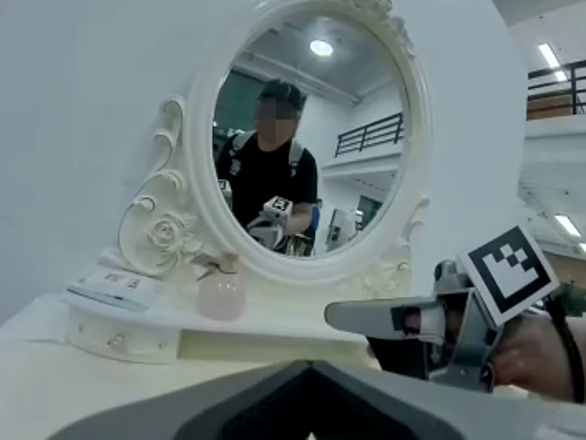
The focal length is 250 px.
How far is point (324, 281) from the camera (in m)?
0.535
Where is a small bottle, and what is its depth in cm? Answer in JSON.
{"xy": [223, 291], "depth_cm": 37.1}
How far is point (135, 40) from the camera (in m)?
0.350
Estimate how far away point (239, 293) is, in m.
0.390
